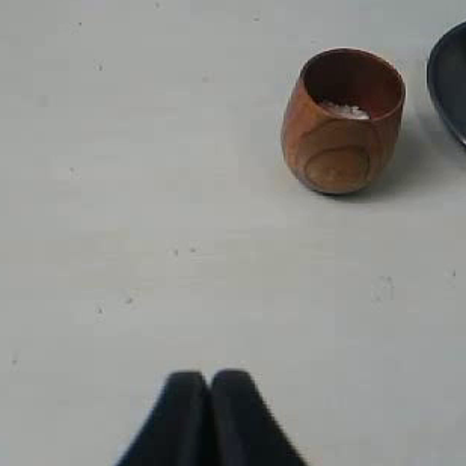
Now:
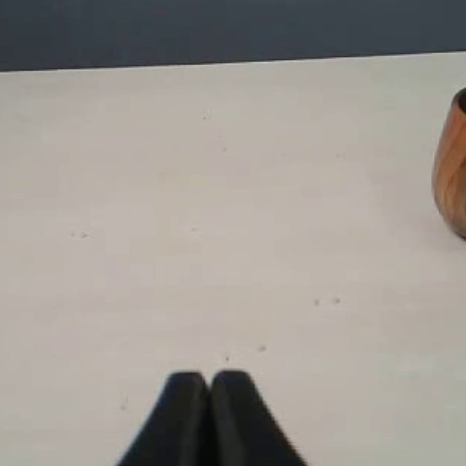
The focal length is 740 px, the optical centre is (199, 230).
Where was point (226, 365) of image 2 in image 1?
[99, 319]
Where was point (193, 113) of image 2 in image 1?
[69, 17]
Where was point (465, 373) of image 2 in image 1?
[285, 322]
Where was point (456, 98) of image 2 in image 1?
[303, 71]
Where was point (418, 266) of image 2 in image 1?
[262, 213]
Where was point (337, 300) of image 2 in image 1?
[193, 251]
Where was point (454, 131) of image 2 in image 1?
[298, 106]
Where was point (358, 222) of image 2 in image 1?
[217, 163]
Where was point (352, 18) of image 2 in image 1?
out of view
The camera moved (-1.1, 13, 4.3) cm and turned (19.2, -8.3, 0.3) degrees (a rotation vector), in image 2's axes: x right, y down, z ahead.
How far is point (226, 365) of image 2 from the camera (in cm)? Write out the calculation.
Same point in image 1: (99, 319)
Lens distortion: small
Corrected for the turn = (99, 319) rotated by (-19.2, 8.3, -0.3) degrees = (204, 590)
Disparity in y = 590 - 365 = 225 px
Pixels from centre = 590 - 230 = 360 px
Depth = (focal length × move down - pixels from centre × move ahead) / disparity = (740 × 13 - 360 × 4.3) / 225 = (9620 - 1548) / 225 = 8072 / 225 = 35.9 cm
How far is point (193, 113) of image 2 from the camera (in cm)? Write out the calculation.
Same point in image 1: (69, 17)
Lens distortion: small
Corrected for the turn = (69, 17) rotated by (-19.2, 8.3, -0.3) degrees = (181, 273)
Disparity in y = 273 - 113 = 160 px
Pixels from centre = 273 - 230 = 43 px
Depth = (focal length × move down - pixels from centre × move ahead) / disparity = (740 × 13 - 43 × 4.3) / 160 = (9620 - 184.9) / 160 = 9435.1 / 160 = 59.0 cm
